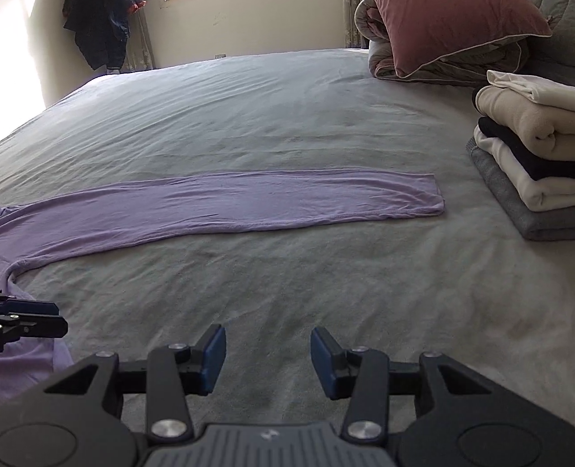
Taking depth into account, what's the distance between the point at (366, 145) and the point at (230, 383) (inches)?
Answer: 15.6 inches
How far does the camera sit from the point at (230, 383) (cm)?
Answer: 20.8 centimeters
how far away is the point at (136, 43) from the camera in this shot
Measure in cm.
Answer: 222.4 centimeters
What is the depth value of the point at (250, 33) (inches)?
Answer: 88.0 inches
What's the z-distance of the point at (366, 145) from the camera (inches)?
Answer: 19.1 inches
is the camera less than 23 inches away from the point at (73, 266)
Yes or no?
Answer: yes
